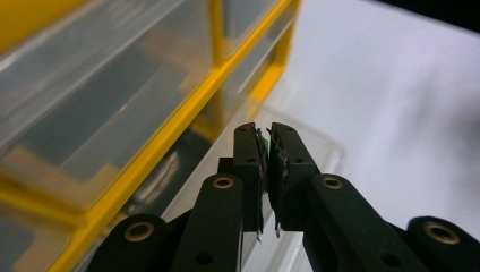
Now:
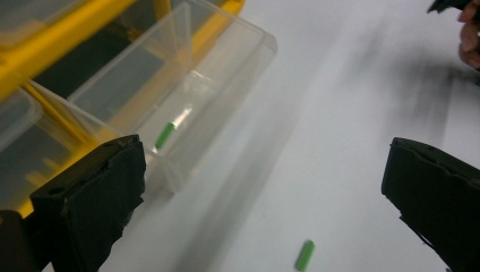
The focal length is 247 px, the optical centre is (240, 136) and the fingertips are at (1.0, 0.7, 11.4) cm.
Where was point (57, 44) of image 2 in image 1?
[130, 187]
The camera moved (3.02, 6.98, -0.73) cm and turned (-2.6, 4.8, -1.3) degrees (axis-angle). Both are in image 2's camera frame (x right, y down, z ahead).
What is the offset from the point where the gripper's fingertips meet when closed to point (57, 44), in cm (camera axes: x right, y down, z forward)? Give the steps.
In image 1: (130, 187)
Lens distortion: small
With the camera's turn undone = (130, 187) rotated by (2.6, -4.8, 1.3) degrees = (104, 174)
Disparity in y = 174 - 44 = 130 px
Pixels from centre = 174 - 136 = 38 px
Depth = (focal length * move down - pixels from centre * move ahead) / disparity = (247 * 6.98 - 38 * (-0.73)) / 130 = (1724.06 - (-27.74)) / 130 = 1751.8 / 130 = 13.5 cm
Right of the camera = (x - centre x) * depth / focal length = (57 - 240) * 13.5 / 247 = -10.0 cm
Down from the camera = (y - centre y) * depth / focal length = (44 - 136) * 13.5 / 247 = -5.0 cm
From the fingertips = (right, down, depth) - fingertips = (-10.0, -5.0, 13.5) - (1.0, 0.7, 11.4) = (-11.0, -5.7, 2.1) cm
If I closed now, would that point be between the fingertips? no
